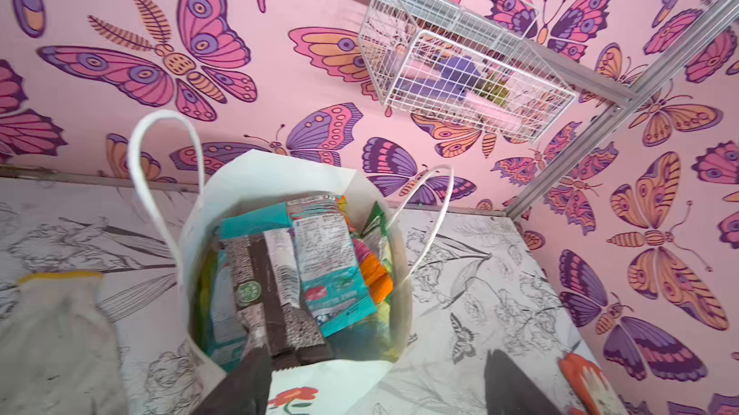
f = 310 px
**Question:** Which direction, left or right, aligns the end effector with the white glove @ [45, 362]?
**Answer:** Left, judging by the image.

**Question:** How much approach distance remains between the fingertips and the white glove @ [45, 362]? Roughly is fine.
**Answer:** That'd be 16 centimeters.

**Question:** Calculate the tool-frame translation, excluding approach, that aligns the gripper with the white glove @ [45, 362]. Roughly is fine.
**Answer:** Move 35 centimeters to the left and 22 centimeters down.

